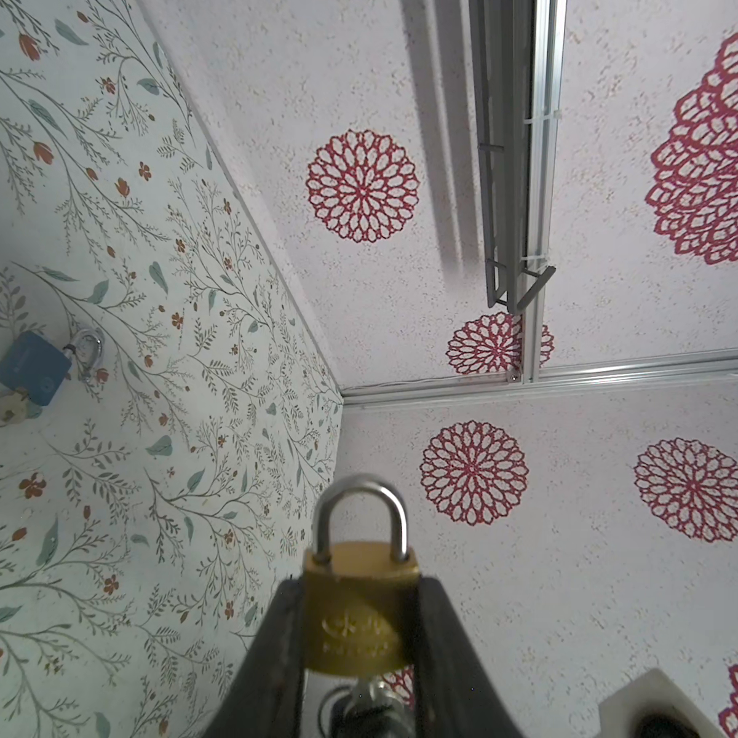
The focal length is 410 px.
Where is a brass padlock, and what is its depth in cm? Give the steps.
Position in the image: (359, 575)
Endpoints: (304, 571), (418, 580)
Size in the image = √((418 - 304)² + (580 - 571)²) = 114 px
Real size ≈ 2.3 cm
Depth = focal length · real size / size in the image = 410 · 2.3 / 114 = 8.3 cm
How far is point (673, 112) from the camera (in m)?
0.484
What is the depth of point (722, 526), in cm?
63.8
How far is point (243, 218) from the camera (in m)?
0.597
